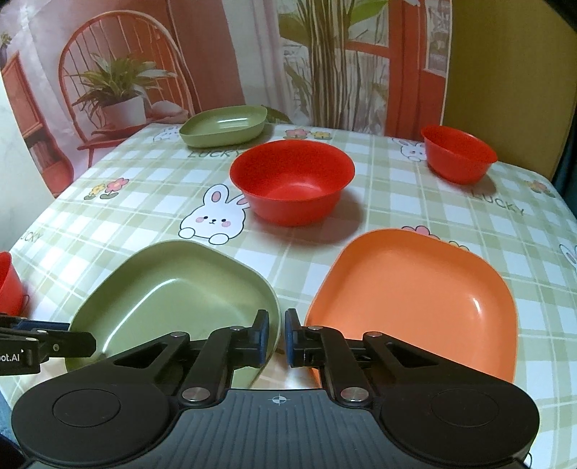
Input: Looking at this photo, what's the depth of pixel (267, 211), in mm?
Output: about 228 millimetres
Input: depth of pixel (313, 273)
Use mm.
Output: about 218 millimetres
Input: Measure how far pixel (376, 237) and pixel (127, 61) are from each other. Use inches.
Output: about 24.7 inches
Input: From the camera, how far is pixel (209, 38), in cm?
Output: about 38.1 centimetres
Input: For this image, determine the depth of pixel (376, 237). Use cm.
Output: about 20.0 centimetres
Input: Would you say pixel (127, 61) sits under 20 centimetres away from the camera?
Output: no
